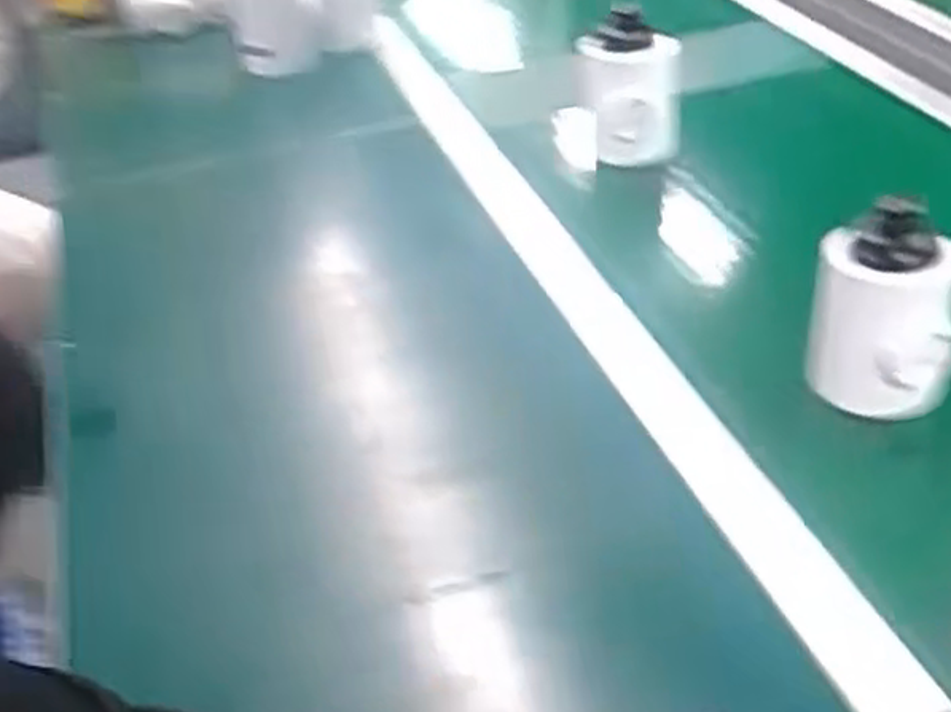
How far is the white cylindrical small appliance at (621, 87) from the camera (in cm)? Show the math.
Opposite edges: (627, 4), (627, 169)
Physical size ≈ 14.5 cm
Size in pixels = 169 - 4 = 165 px
Focal length ≈ 1090 px
Depth = focal length * physical size / size in pixels = 1090 * 14.5 / 165 = 95.8 cm
